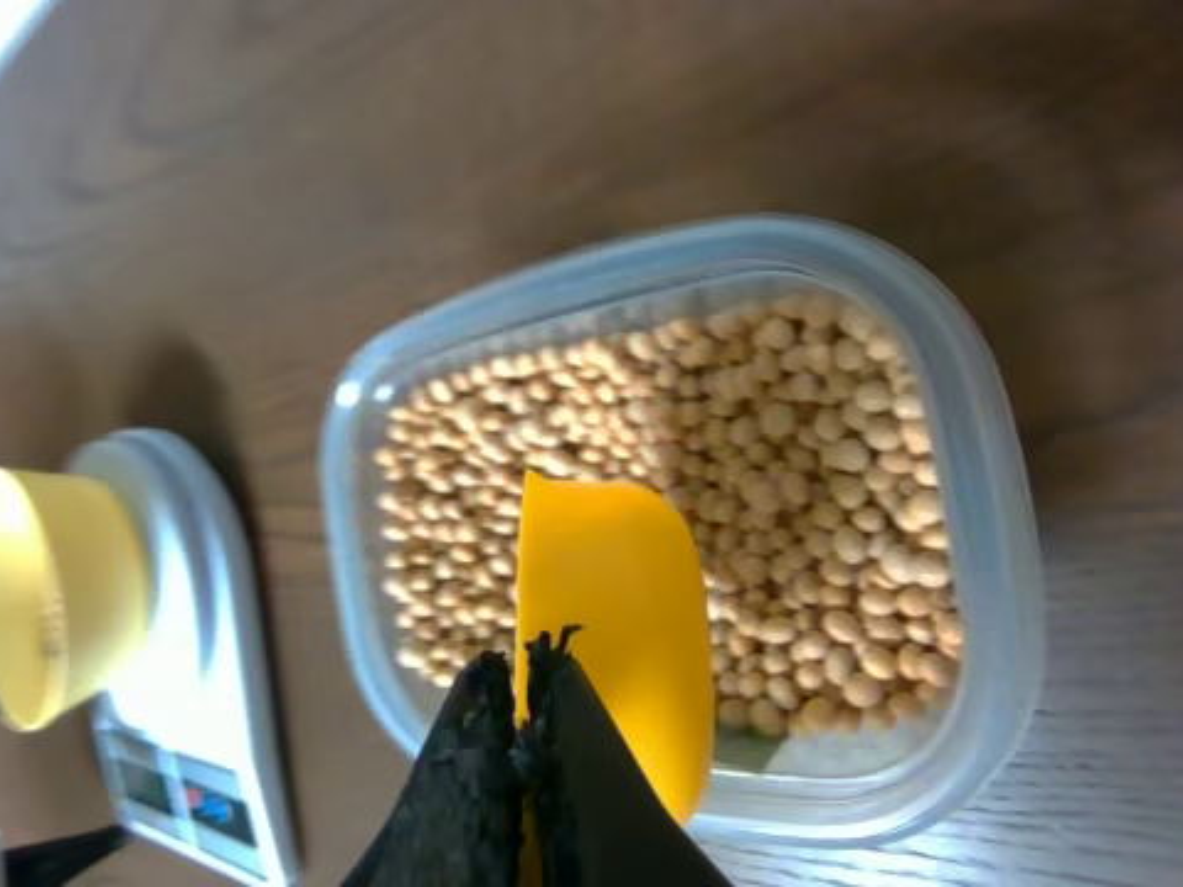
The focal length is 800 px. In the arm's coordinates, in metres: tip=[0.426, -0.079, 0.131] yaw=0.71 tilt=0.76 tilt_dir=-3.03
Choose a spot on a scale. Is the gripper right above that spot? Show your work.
Scale: at (183, 713)
Going straight down, the gripper lands at: (780, 592)
Gap right in the picture ~ -0.294 m
Gap up in the picture ~ -0.104 m
Picture right, in the arm's axes = (cos(yaw), sin(yaw)) = (cos(0.71), sin(0.71)) = (0.758, 0.652)
Picture up, in the arm's axes = (-sin(yaw), cos(yaw)) = (-0.652, 0.758)
Move = gap right * picture right + gap up * picture up = -0.294 * (0.758, 0.652) + (-0.104) * (-0.652, 0.758) = (-0.155, -0.271) m
Goal = tip + move = (0.426, -0.079) + (-0.155, -0.271) = (0.271, -0.350) m
Length of the move = sqrt((-0.155)**2 + (-0.271)**2) = 0.312 m
Lined up (within 0.02 m)? 0.312 >= 0.02, so no
